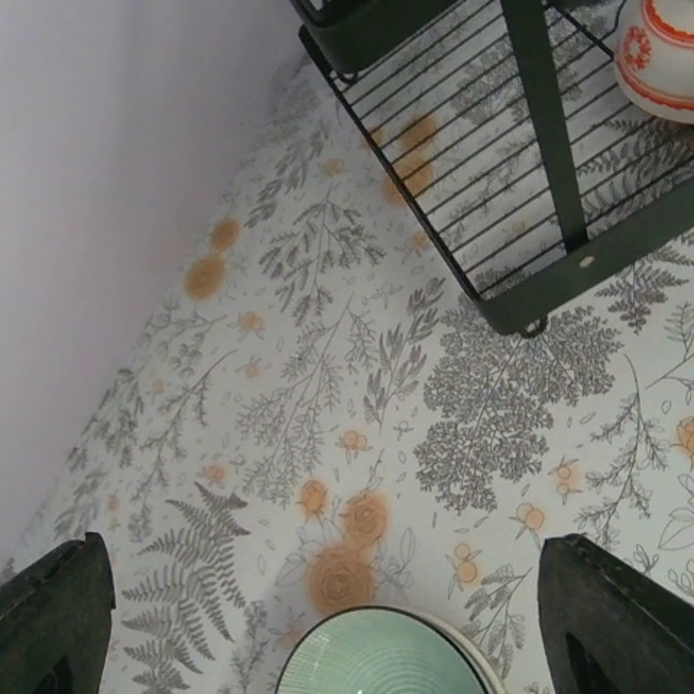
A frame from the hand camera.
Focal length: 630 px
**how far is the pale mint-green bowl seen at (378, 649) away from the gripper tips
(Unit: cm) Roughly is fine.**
about 25 cm

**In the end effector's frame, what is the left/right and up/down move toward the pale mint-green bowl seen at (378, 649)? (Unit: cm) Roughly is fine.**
right: 3 cm, down: 20 cm

